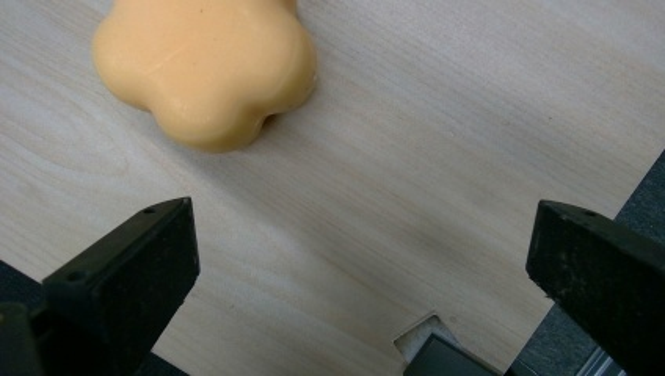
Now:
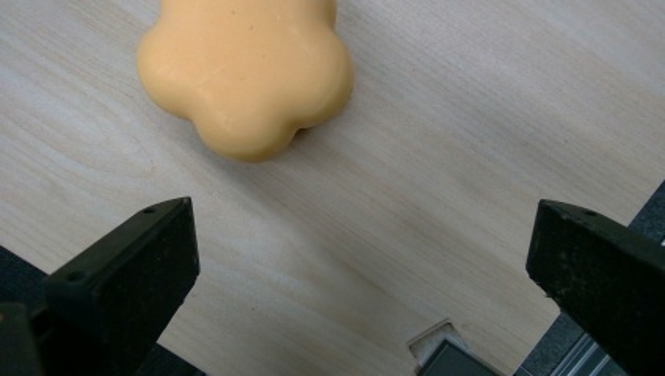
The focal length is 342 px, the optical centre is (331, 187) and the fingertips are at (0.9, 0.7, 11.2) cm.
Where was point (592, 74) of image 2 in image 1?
[573, 46]
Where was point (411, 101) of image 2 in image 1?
[383, 84]
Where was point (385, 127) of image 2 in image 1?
[357, 112]
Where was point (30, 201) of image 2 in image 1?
[8, 203]
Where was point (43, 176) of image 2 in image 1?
[20, 178]
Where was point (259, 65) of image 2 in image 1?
[211, 48]
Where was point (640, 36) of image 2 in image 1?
[638, 12]
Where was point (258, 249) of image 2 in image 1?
[234, 244]
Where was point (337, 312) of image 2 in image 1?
[320, 308]
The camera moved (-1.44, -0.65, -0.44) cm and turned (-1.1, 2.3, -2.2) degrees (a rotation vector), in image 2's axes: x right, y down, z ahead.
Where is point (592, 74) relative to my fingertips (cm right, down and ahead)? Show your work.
Same point in image 1: (573, 46)
Lens distortion: small
Without the rotation = (573, 46) rotated by (1.1, -2.3, 2.2) degrees = (560, 51)
Disparity in x = 560 − 592 = -32 px
Pixels from centre = 560 − 331 = 229 px
Depth = (focal length × move right − pixels from centre × move ahead) / disparity = (342 × (-1.44) − 229 × (-0.44)) / (-32) = (-492.48 − (-100.76)) / (-32) = -391.72 / (-32) = 12.2 cm
Right of the camera = (x − centre x) × depth / focal length = (592 − 331) × 12.2 / 342 = 9.3 cm
Down from the camera = (y − centre y) × depth / focal length = (74 − 187) × 12.2 / 342 = -4.0 cm
Offset = (right, down, depth) − fingertips = (9.3, -4.0, 12.2) − (0.9, 0.7, 11.2) = (8.4, -4.7, 1.0) cm
Between the fingers? no
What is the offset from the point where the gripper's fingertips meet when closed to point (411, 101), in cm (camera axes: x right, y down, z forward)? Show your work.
Same point in image 1: (383, 84)
Lens distortion: small
Without the rotation = (383, 84) rotated by (1.1, -2.3, 2.2) degrees = (373, 79)
Disparity in x = 373 − 411 = -38 px
Pixels from centre = 373 − 331 = 42 px
Depth = (focal length × move right − pixels from centre × move ahead) / disparity = (342 × (-1.44) − 42 × (-0.44)) / (-38) = (-492.48 − (-18.48)) / (-38) = -474 / (-38) = 12.5 cm
Right of the camera = (x − centre x) × depth / focal length = (411 − 331) × 12.5 / 342 = 2.9 cm
Down from the camera = (y − centre y) × depth / focal length = (101 − 187) × 12.5 / 342 = -3.1 cm
Offset = (right, down, depth) − fingertips = (2.9, -3.1, 12.5) − (0.9, 0.7, 11.2) = (2.0, -3.8, 1.3) cm
Between the fingers? no
